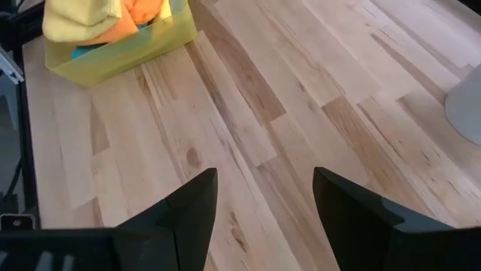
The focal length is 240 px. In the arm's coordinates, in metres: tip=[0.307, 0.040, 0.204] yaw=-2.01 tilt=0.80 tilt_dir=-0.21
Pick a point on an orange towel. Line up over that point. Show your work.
Orange towel: at (124, 28)
Where the gripper would land: (291, 219)
Offset right in the image ~ -0.232 m
Offset up in the image ~ 0.273 m
Image right, in the arm's axes = (cos(yaw), sin(yaw)) = (cos(-2.01), sin(-2.01)) = (-0.425, -0.905)
Image up, in the arm's axes = (-sin(yaw), cos(yaw)) = (0.905, -0.425)
Move = offset right * image right + offset up * image up = -0.232 * (-0.425, -0.905) + 0.273 * (0.905, -0.425) = (0.346, 0.094) m
Goal = tip + move = (0.307, 0.040) + (0.346, 0.094) = (0.653, 0.134) m
Distance to move = sqrt(0.346**2 + 0.094**2) = 0.359 m
Already lined up (within 0.02 m)? 0.359 >= 0.02, so no
